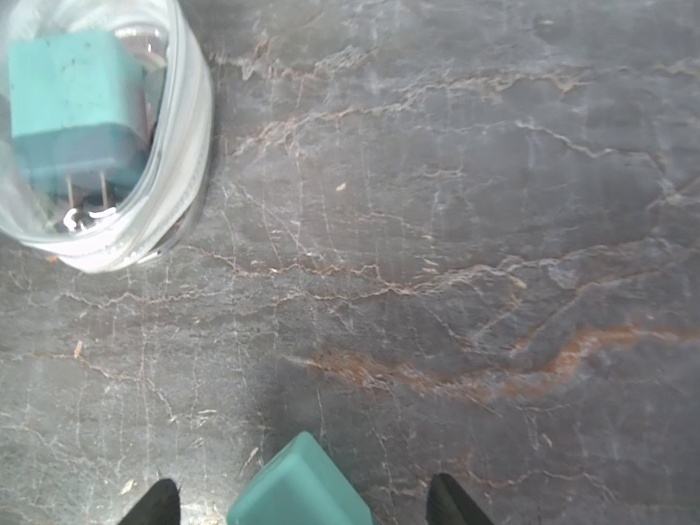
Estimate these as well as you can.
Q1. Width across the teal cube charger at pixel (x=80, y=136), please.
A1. about 4.6 centimetres

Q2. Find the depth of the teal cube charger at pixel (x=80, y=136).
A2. about 12.2 centimetres

